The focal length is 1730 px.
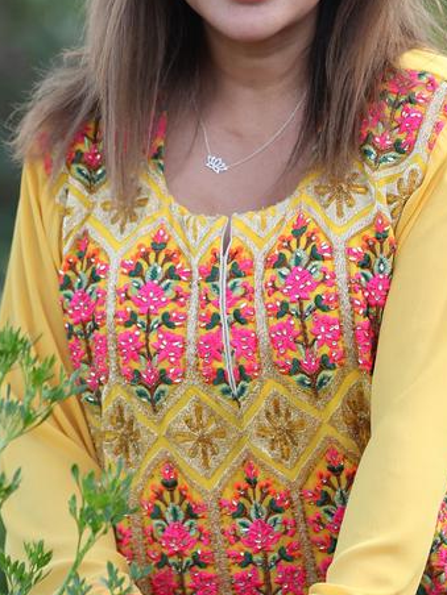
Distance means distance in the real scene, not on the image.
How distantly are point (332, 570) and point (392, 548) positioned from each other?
6 centimetres

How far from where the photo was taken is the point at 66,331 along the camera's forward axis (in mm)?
2013

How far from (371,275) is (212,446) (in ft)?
0.86

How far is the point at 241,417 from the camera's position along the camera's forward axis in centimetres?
190

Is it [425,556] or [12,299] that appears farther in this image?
[12,299]

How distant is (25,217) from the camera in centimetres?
205

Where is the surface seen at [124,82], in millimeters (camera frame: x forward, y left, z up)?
(2036, 117, 255)

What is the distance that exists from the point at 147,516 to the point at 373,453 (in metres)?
0.35

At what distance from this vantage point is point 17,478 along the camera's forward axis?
1.45 metres

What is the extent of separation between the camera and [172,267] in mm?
1922

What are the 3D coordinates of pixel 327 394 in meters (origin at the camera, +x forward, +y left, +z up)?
(1.88, -0.11, -0.10)

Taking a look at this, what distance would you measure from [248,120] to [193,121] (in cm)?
8

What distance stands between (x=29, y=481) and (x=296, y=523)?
0.30 meters

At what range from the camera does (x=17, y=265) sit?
2.05m

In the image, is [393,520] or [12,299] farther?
[12,299]

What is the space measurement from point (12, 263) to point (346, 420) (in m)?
0.46

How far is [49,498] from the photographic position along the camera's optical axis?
74.8 inches

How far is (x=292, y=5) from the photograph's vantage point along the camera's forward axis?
1903mm

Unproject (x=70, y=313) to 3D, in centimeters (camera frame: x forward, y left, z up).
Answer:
(197, 17, -2)

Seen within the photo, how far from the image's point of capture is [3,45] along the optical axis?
322 inches
